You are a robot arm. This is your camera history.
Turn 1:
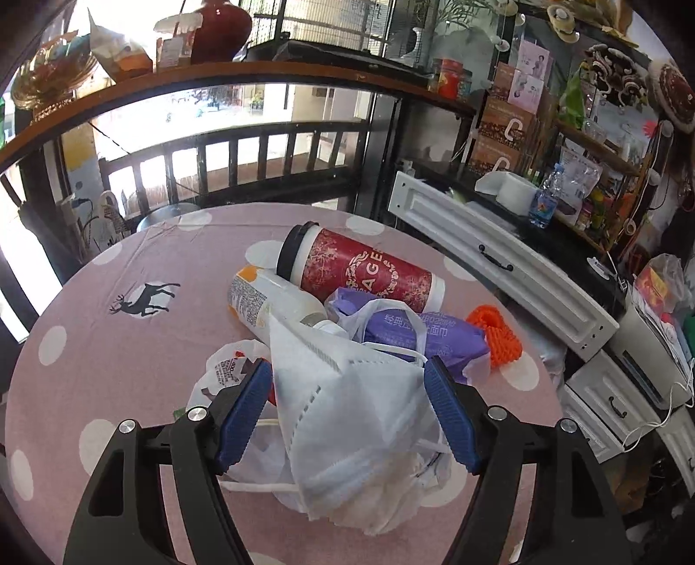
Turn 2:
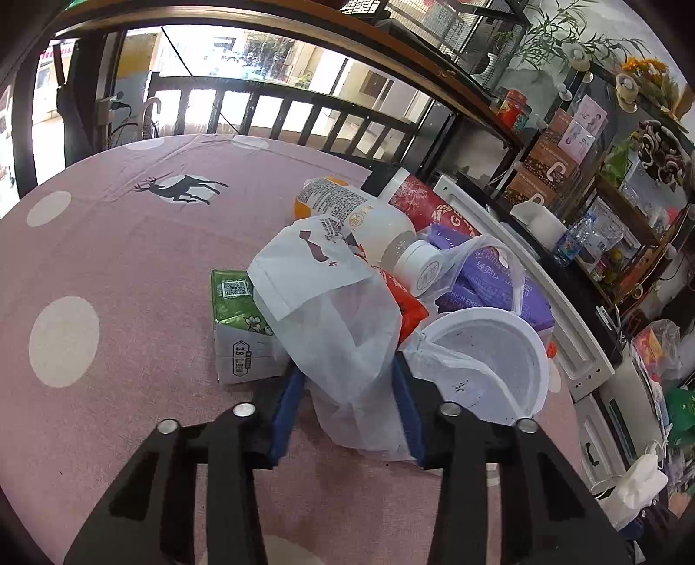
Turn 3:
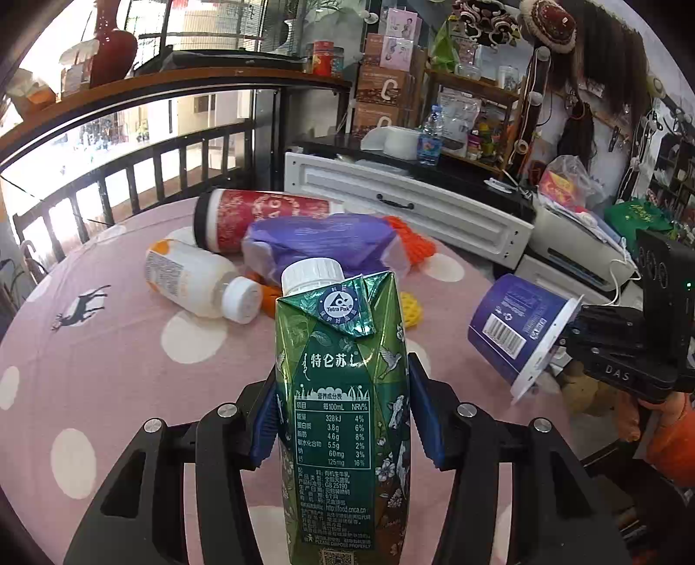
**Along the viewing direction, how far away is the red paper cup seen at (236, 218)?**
Around 27.4 centimetres.

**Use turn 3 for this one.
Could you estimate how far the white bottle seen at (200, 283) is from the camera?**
Around 20.6 centimetres.

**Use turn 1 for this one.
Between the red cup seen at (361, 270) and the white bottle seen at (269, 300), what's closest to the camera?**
The white bottle.

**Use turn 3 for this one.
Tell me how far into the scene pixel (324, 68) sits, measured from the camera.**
Around 73.9 centimetres.

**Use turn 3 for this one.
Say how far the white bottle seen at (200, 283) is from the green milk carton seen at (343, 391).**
Around 18.2 centimetres.

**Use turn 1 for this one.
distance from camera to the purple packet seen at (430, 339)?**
Around 21.1 centimetres.

